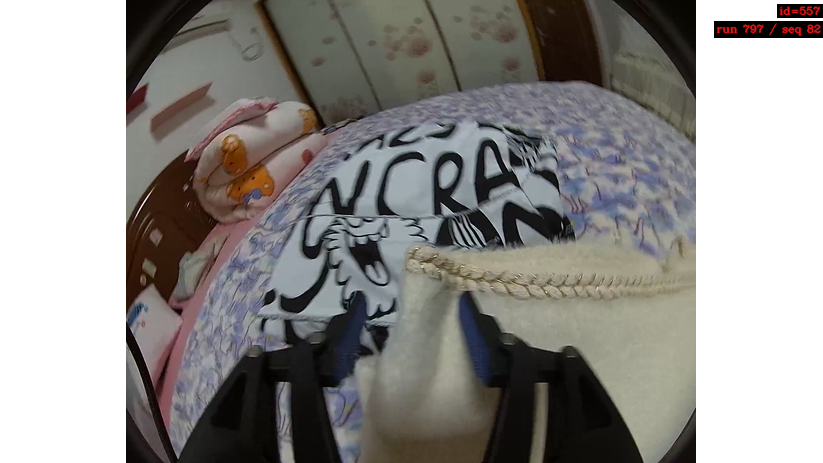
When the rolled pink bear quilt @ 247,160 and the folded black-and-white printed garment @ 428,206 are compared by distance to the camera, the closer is the folded black-and-white printed garment.
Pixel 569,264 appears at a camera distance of 10.4 cm.
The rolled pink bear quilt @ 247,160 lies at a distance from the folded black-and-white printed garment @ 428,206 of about 79.4 cm.
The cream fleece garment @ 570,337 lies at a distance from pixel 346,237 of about 18.7 cm.
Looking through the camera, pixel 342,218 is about 20.9 cm away.
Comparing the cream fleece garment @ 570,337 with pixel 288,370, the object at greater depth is the cream fleece garment @ 570,337.
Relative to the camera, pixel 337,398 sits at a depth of 17.5 cm.
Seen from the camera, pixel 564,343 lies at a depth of 8.4 cm.
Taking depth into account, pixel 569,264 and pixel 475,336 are 7.4 cm apart.
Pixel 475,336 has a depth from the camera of 8.6 cm.
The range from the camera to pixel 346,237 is 19.3 cm.
